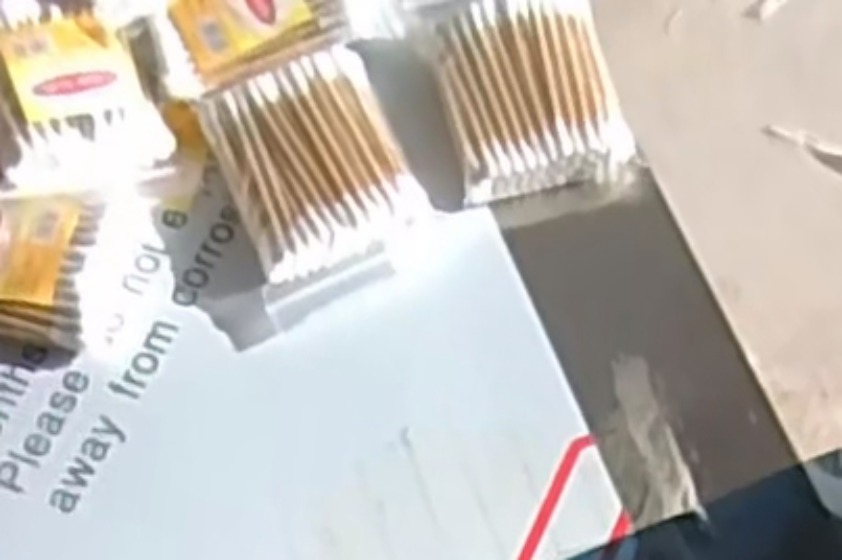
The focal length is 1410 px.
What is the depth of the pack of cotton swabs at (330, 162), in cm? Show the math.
Edges: (261, 72), (350, 274)
Real size ≈ 7.4 cm
Size in pixels = √((350 − 261)² + (274 − 72)²) = 221 px
Depth = focal length × real size / size in pixels = 1410 × 7.4 / 221 = 47.2 cm
